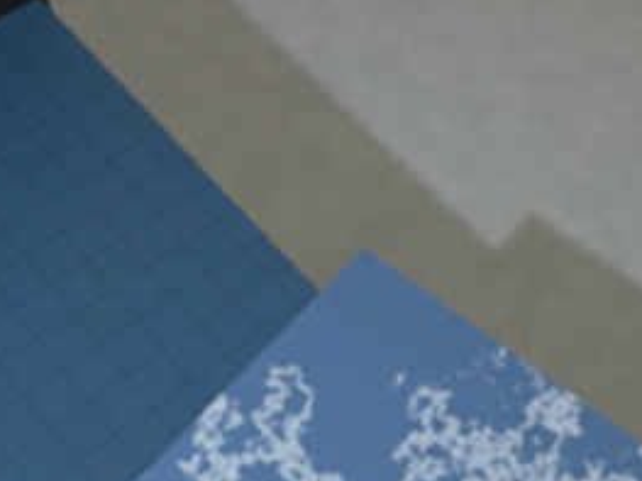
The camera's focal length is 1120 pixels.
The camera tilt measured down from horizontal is 57°.
